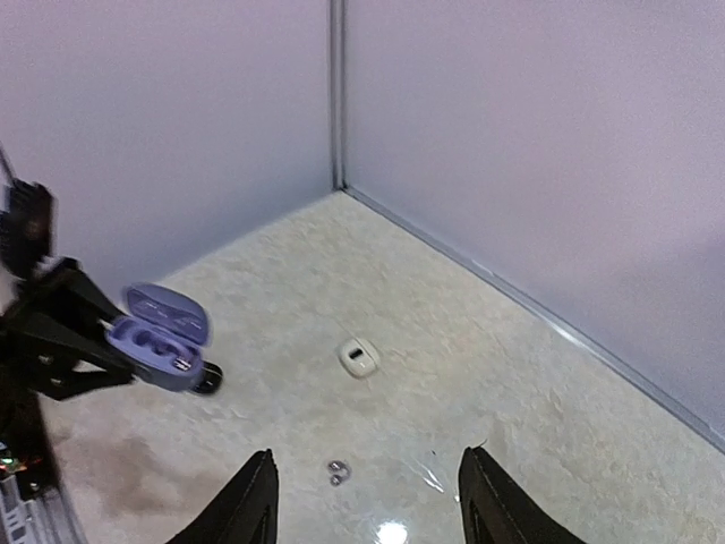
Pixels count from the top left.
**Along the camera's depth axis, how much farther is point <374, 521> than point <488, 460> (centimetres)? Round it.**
28 centimeters

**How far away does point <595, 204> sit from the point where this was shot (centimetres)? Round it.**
46 centimeters

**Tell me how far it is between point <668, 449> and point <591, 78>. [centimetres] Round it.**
52 centimeters

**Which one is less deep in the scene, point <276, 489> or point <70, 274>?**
Point <276, 489>

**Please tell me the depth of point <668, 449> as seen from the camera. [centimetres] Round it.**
39 centimeters

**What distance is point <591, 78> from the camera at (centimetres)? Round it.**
38 centimeters

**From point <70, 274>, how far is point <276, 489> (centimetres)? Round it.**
23 centimeters

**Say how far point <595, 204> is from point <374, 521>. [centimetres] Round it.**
48 centimeters

